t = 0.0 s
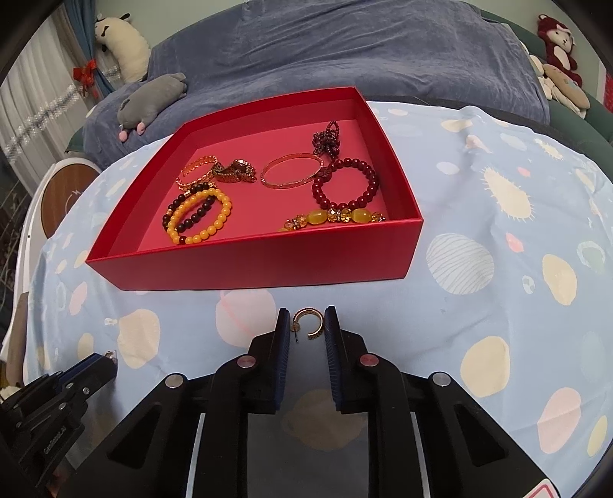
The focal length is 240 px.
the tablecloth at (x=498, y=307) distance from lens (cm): 10.6
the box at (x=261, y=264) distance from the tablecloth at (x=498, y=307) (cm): 14.2
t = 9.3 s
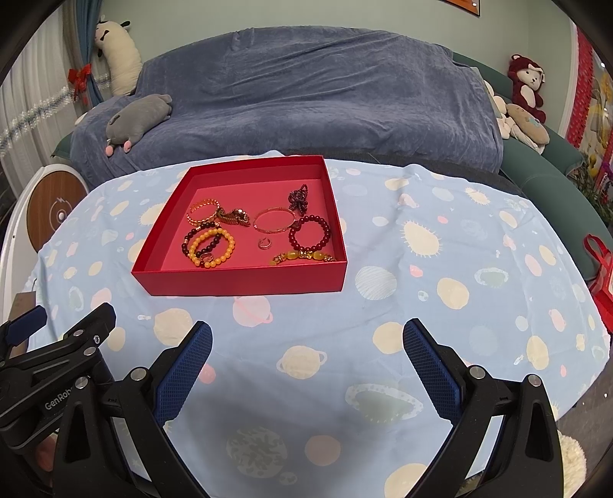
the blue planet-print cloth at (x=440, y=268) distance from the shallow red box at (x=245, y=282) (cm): 24.0
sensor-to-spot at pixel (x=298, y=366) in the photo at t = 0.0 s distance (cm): 11.6
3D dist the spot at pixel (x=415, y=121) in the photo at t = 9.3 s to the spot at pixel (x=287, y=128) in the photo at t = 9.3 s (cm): 55.9
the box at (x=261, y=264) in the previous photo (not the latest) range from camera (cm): 12.5
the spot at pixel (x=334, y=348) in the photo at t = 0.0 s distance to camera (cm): 8.6
